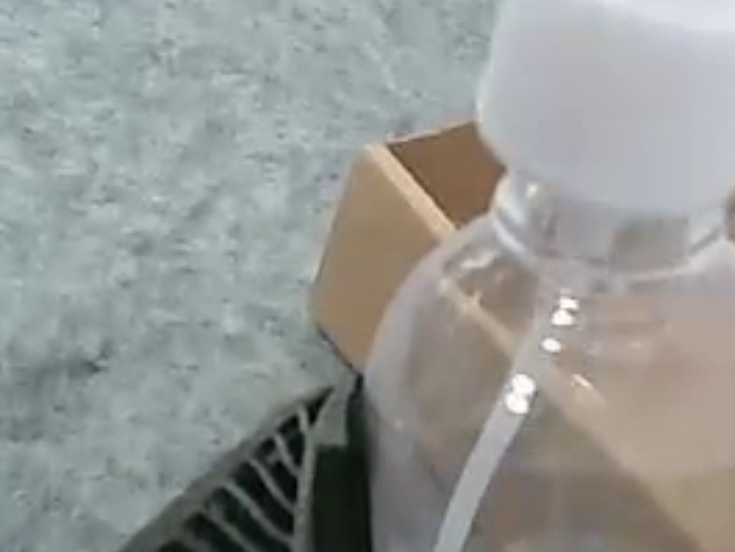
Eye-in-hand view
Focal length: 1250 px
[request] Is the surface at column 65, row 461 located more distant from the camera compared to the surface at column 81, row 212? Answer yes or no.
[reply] no
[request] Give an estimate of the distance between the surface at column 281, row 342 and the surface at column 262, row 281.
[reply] approximately 1.8 cm
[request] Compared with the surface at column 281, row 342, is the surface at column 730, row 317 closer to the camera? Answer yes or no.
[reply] yes
